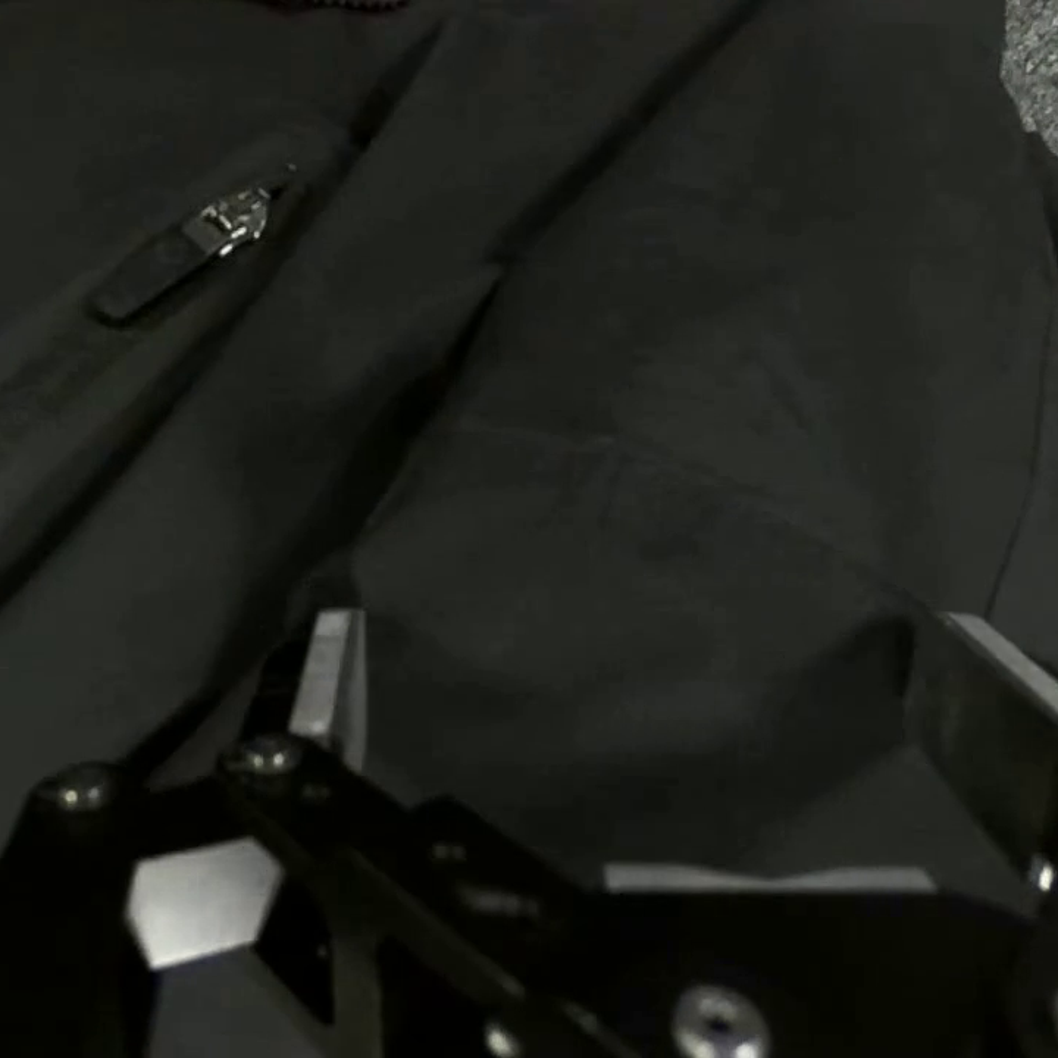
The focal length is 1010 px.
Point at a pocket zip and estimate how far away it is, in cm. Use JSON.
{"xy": [229, 222], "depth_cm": 17.5}
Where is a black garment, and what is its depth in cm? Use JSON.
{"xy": [681, 372], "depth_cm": 15.2}
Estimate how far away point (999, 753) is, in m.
0.131
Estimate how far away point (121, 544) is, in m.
0.166
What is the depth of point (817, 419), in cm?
15.6
